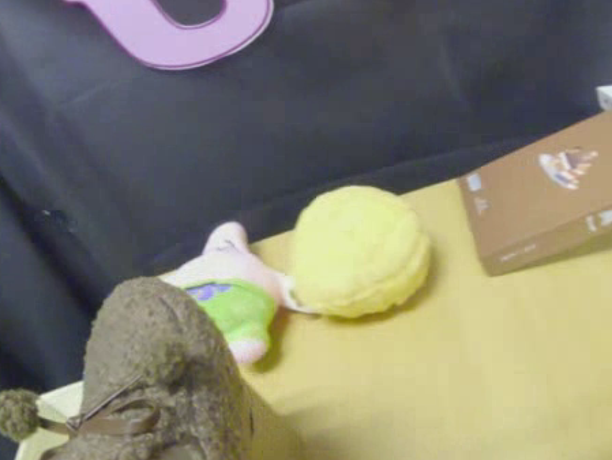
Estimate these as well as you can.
checking depth order, pixel (52, 42) or pixel (291, 355) nearer the camera?
Answer: Pixel (291, 355)
Quick one: depth of pixel (314, 195)? Round it.
Answer: 80 cm
Next: pixel (280, 389) or pixel (370, 21), which is closer to the camera?
Answer: Pixel (280, 389)
Does pixel (386, 343) lie beyond 70 cm of the camera? Return a boolean.
Answer: False
Tell me the distance between pixel (291, 355) and pixel (370, 21). Round it.
Answer: 57 cm
Range to pixel (327, 33)? Round it.
Answer: 65 cm
